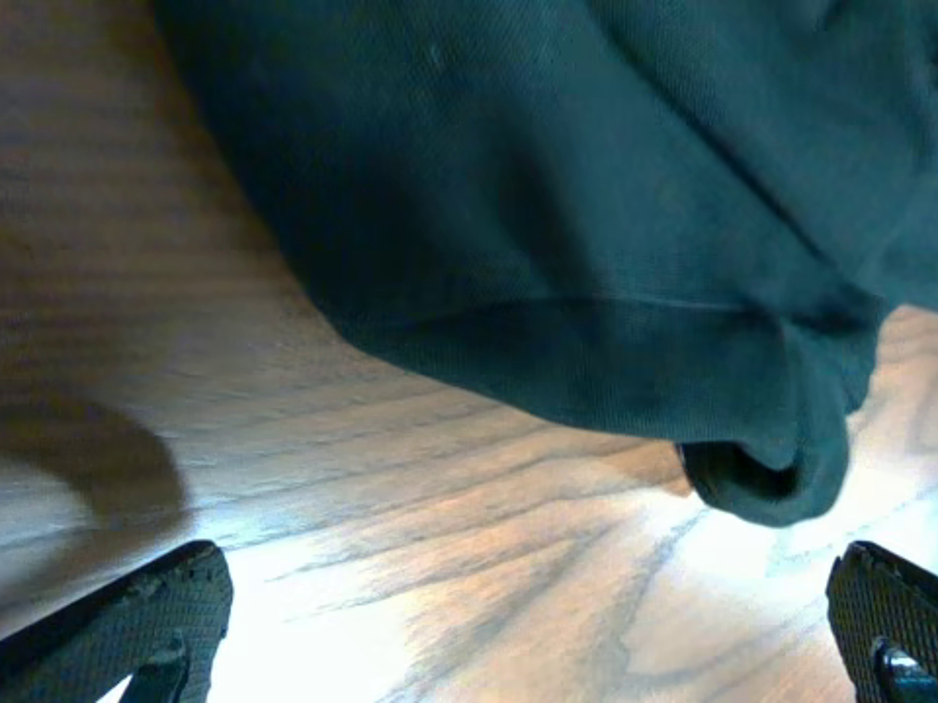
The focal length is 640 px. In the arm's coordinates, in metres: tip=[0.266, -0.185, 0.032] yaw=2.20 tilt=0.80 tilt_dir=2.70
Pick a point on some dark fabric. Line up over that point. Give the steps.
Dark fabric: pixel (614, 202)
Spot straight below the gripper: (380, 500)
Offset right in the picture: about 0.056 m
Offset up in the picture: about 0.063 m
Picture right, in the arm's axes = (cos(yaw), sin(yaw)) = (cos(2.20), sin(2.20)) = (-0.589, 0.808)
Picture up, in the arm's axes = (-sin(yaw), cos(yaw)) = (-0.808, -0.589)
Move = offset right * picture right + offset up * picture up = 0.056 * (-0.589, 0.808) + 0.063 * (-0.808, -0.589) = (-0.084, 0.008) m
Target = tip + move = (0.266, -0.185) + (-0.084, 0.008) = (0.182, -0.177) m
Distance to move = sqrt((-0.084)^2 + 0.008^2) = 0.084 m
Already lined up (within 0.02 m)? 0.084 >= 0.02, so no
